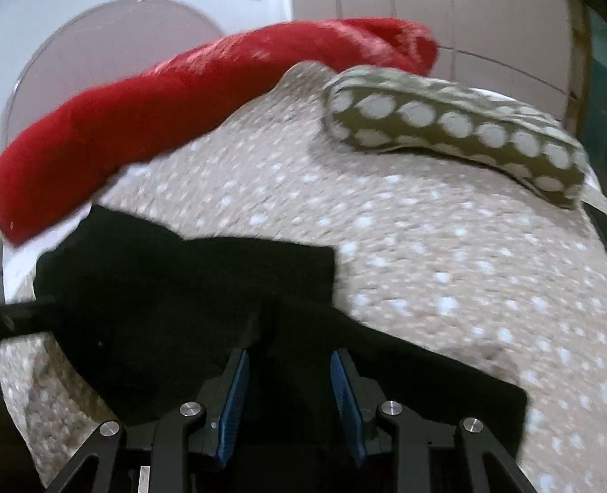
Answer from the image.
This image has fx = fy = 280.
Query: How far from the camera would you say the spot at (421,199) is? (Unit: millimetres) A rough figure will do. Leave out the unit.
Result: 264
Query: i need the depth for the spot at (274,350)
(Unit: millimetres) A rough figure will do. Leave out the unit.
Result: 138
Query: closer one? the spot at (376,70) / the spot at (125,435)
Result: spot at (125,435)
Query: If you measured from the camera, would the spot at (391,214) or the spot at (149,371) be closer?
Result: spot at (149,371)
